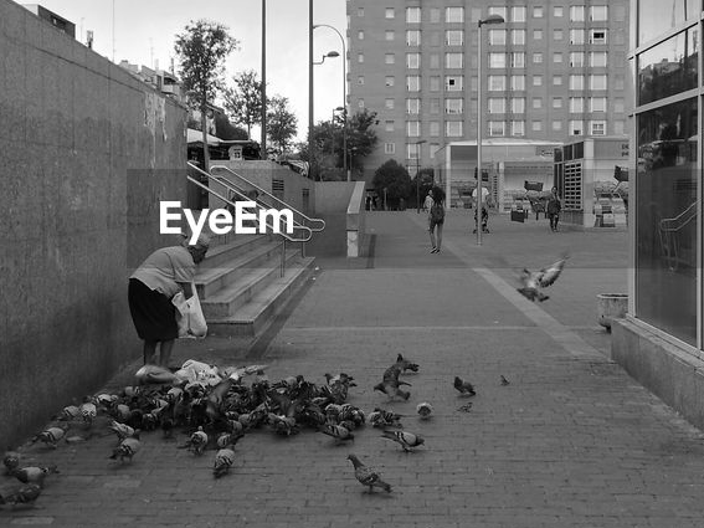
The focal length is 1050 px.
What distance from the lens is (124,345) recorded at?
33.8 feet

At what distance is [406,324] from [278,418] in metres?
6.42

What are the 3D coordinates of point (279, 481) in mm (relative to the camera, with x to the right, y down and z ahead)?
(-435, 1310, 6414)

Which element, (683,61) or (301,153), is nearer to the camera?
(683,61)

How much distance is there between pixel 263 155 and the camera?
32576mm

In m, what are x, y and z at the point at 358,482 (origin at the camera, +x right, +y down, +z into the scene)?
(0.04, 1.30, 6.31)

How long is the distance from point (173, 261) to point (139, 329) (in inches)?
26.0

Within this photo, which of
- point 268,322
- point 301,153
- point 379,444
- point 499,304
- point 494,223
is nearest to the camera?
point 379,444

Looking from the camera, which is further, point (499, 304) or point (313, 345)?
point (499, 304)

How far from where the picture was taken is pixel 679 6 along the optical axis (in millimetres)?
8322

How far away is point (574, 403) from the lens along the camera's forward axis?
28.3 feet

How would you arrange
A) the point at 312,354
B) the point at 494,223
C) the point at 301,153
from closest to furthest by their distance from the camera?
1. the point at 312,354
2. the point at 494,223
3. the point at 301,153

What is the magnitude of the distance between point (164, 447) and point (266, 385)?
1.30m

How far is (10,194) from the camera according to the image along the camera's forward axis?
6.75 metres

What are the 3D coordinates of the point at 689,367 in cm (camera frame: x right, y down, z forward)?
(250, 76, 778)

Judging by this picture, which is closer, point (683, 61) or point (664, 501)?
point (664, 501)

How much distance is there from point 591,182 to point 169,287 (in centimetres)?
3226

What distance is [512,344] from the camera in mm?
11983

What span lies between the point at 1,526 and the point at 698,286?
5.12 meters

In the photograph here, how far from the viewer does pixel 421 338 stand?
12550 mm

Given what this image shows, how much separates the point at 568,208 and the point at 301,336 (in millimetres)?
31534

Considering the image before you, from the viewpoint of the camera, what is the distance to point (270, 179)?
899 inches

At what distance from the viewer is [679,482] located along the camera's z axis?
627 centimetres
